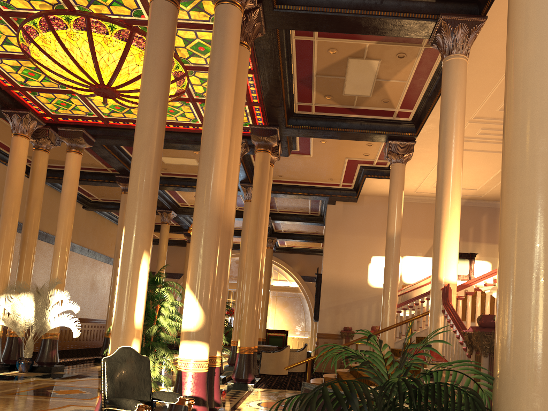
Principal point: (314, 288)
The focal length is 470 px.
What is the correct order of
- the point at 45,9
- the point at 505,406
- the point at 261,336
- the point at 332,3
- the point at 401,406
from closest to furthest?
the point at 401,406
the point at 505,406
the point at 332,3
the point at 45,9
the point at 261,336

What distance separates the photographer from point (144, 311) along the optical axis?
565 cm

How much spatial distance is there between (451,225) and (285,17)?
393 cm

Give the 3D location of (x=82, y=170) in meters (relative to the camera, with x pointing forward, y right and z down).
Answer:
(15.45, -7.64, -3.90)

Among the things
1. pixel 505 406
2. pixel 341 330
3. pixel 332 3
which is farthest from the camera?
pixel 341 330

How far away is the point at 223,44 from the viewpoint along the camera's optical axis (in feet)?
18.9

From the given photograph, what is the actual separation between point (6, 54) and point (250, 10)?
17.8 ft

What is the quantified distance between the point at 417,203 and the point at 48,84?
11.5 metres

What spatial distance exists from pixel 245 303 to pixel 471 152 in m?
7.14

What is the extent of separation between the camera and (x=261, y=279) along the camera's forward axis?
11.2 meters

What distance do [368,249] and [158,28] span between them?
11517 millimetres

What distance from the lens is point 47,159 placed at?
1155 cm

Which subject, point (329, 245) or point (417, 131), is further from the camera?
point (329, 245)

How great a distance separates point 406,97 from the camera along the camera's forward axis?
9.47 m

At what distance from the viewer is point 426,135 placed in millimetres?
11444

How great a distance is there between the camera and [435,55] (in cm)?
804

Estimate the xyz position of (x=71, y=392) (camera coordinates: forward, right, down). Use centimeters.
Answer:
(820, -418, 184)

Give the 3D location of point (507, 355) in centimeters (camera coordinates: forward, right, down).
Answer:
(212, 90, 30)

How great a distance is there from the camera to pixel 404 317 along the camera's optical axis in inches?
422

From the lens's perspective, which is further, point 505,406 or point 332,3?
point 332,3

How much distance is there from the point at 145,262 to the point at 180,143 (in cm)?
729

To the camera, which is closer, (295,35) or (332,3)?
(332,3)

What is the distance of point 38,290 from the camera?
10727 mm
